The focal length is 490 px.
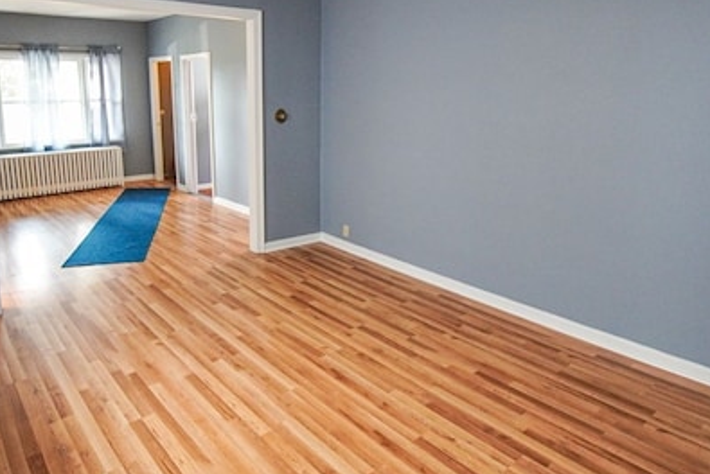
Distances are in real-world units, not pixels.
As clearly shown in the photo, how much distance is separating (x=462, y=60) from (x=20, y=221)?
539cm

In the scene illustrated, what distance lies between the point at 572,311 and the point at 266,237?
109 inches

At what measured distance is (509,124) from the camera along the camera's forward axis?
3.47 meters

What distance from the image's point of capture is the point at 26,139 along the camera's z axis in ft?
22.6

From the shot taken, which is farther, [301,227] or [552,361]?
[301,227]

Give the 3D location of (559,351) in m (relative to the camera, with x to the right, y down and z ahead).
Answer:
(1.26, 0.69, 3.25)

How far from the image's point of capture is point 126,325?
3336 millimetres

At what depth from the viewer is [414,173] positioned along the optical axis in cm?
418

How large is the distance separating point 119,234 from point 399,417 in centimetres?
406

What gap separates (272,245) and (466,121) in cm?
227

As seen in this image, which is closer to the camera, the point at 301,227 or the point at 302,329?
the point at 302,329

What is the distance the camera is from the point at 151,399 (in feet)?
8.56

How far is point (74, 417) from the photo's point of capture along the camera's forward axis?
2.44 m

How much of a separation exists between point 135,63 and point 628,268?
25.0 feet

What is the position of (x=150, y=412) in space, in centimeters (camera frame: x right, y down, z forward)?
(-103, 86, 251)

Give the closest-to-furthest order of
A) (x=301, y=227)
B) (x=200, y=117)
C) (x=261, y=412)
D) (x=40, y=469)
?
(x=40, y=469), (x=261, y=412), (x=301, y=227), (x=200, y=117)

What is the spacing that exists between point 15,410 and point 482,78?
11.4 ft

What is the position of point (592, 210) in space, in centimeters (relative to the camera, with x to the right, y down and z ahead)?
(148, -18, 320)

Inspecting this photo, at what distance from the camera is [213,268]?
174 inches

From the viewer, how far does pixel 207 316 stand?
11.6 ft

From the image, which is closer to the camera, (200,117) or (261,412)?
(261,412)

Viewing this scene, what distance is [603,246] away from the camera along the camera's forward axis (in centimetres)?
320

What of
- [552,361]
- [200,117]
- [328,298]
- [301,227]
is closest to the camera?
[552,361]
